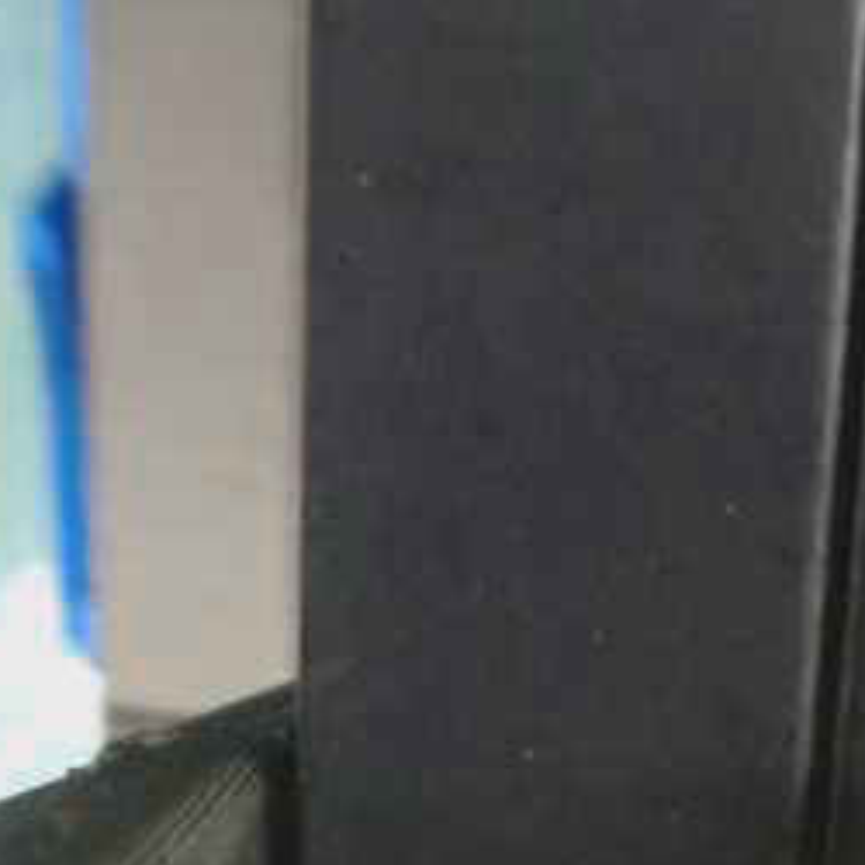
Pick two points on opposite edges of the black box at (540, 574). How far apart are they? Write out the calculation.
Real span ≈ 2.7 cm
Edges: (307, 572), (822, 578)
Span in the image = √((822 - 307)² + (578 - 572)²) = 515 px
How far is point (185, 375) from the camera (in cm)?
31.7
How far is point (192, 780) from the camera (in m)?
0.123
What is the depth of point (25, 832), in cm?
11.4
